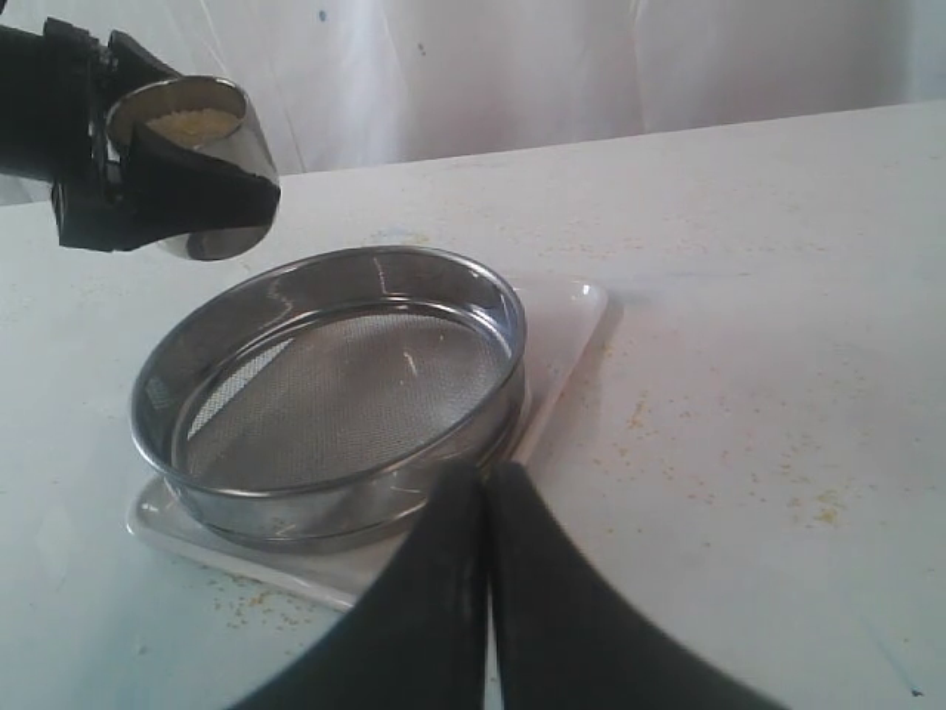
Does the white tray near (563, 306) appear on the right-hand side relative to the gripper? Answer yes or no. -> yes
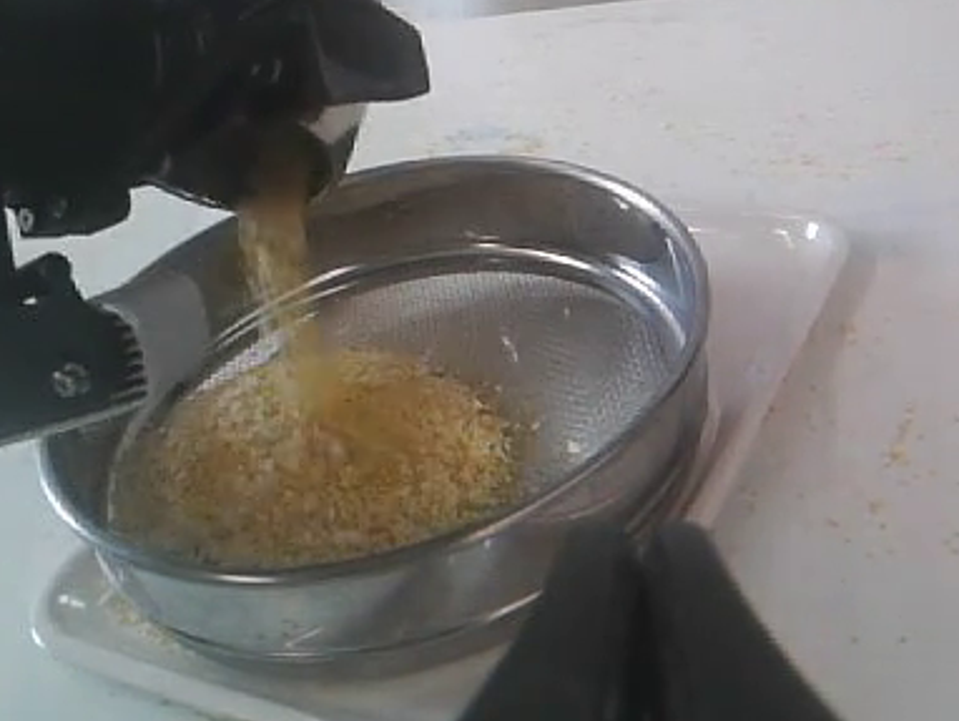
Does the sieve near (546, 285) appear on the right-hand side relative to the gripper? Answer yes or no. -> no
